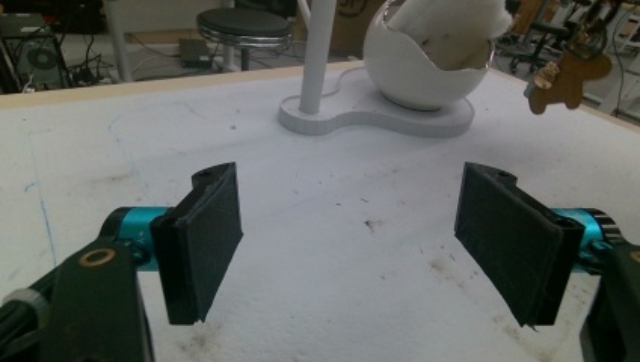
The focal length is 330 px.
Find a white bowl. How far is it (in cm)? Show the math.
Pixel: (423, 86)
Edge pixels: (365, 41), (477, 85)
Size in pixels = √((477 - 365)² + (85 - 41)²) = 120 px
True size ≈ 12.5 cm
Depth = focal length · true size / size in pixels = 330 · 12.5 / 120 = 34.4 cm
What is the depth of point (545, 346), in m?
0.174
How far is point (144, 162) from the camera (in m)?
0.243
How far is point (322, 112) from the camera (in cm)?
32.6
